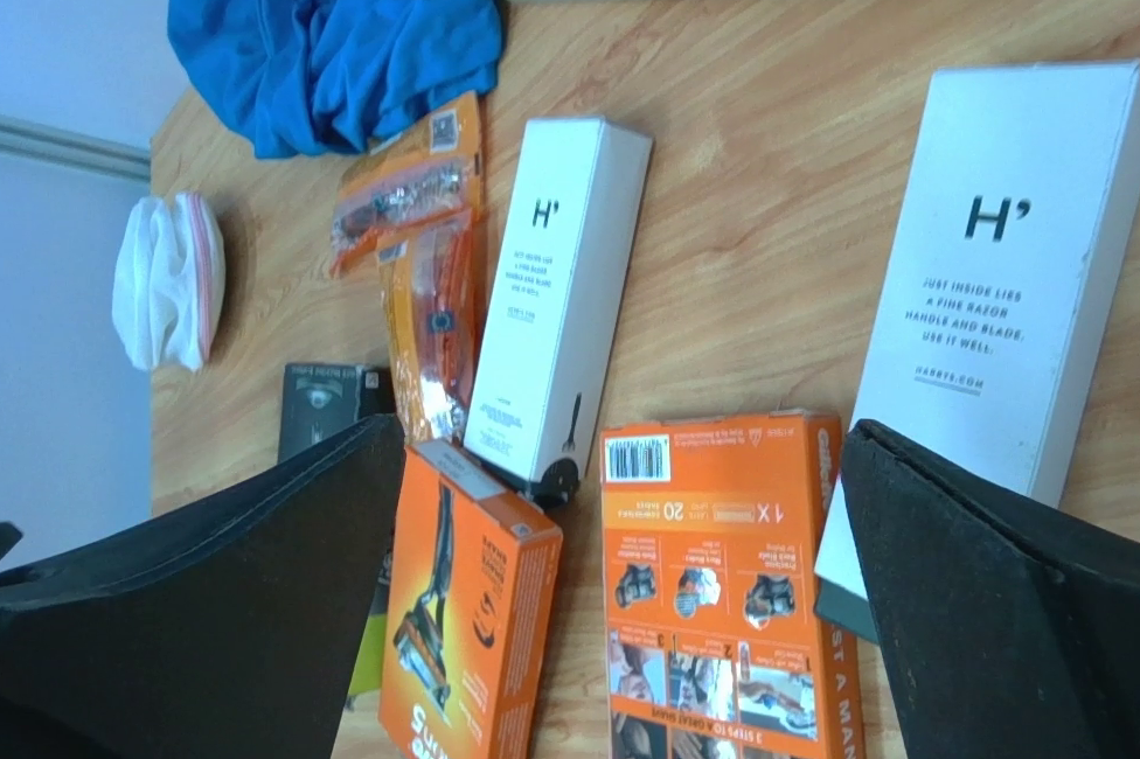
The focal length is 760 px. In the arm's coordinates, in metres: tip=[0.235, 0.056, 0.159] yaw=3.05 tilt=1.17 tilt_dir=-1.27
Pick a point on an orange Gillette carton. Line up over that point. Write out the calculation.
Orange Gillette carton: pixel (730, 667)
Going straight down, the gripper lands at: (914, 432)
Offset right in the image: about -0.063 m
Offset up in the image: about -0.084 m
Image right, in the arm's axes = (cos(yaw), sin(yaw)) = (cos(3.05), sin(3.05)) = (-0.996, 0.091)
Image up, in the arm's axes = (-sin(yaw), cos(yaw)) = (-0.091, -0.996)
Move = offset right * image right + offset up * image up = -0.063 * (-0.996, 0.091) + (-0.084) * (-0.091, -0.996) = (0.070, 0.078) m
Target = tip + move = (0.235, 0.056) + (0.070, 0.078) = (0.305, 0.134) m
Distance to move = sqrt(0.070^2 + 0.078^2) = 0.105 m
Lined up before the move (within 0.02 m)? 0.105 >= 0.02, so no
